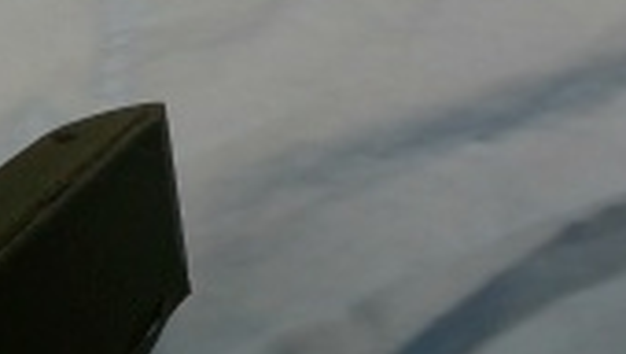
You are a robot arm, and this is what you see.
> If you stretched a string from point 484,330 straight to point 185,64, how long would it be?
74mm
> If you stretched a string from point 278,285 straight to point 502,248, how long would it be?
37mm
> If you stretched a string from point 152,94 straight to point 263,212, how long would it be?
32mm
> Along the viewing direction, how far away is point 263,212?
142mm
